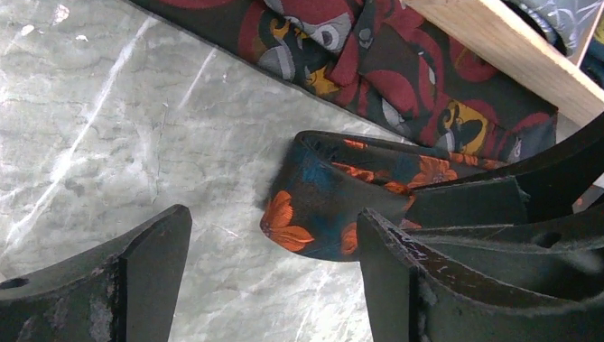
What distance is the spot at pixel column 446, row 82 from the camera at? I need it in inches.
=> 9.9 in or so.
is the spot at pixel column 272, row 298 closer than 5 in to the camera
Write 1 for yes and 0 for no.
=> 0
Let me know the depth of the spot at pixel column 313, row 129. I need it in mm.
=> That's 212 mm.
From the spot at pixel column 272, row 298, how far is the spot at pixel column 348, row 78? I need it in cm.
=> Somewhere around 13.2 cm.
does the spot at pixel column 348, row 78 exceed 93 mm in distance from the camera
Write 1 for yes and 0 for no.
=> 1
